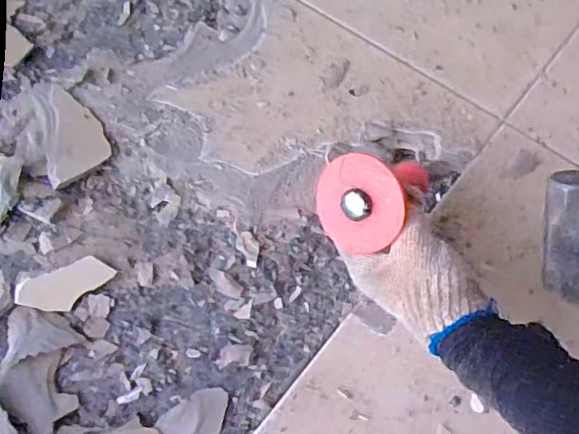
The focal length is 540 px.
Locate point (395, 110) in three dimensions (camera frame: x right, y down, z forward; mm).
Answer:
(110, -110, 561)

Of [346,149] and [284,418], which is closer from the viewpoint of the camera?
[284,418]

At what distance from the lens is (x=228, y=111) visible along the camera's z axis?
1.851ft

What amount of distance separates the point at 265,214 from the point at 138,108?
0.179 meters

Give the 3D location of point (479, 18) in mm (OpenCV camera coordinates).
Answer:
(212, -221, 605)

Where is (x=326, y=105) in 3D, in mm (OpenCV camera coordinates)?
(39, -117, 566)

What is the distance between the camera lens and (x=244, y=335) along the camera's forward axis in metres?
0.485

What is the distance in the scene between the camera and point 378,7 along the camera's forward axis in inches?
24.38

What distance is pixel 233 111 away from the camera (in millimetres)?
564

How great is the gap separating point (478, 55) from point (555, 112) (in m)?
0.101

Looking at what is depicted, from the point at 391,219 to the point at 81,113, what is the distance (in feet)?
1.138

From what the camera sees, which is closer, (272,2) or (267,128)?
(267,128)

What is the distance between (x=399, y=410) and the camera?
0.449 m

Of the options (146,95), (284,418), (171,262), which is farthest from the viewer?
(146,95)

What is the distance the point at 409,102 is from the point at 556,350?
0.975ft

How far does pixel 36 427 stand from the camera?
443 millimetres

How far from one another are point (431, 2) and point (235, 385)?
0.468 meters

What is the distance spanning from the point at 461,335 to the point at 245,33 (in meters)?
0.406

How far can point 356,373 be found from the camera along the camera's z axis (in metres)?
0.463

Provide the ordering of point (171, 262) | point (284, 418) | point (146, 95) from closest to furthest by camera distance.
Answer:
1. point (284, 418)
2. point (171, 262)
3. point (146, 95)

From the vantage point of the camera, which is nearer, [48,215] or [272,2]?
[48,215]

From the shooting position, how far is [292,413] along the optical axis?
0.448m

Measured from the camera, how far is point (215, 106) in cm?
56.7
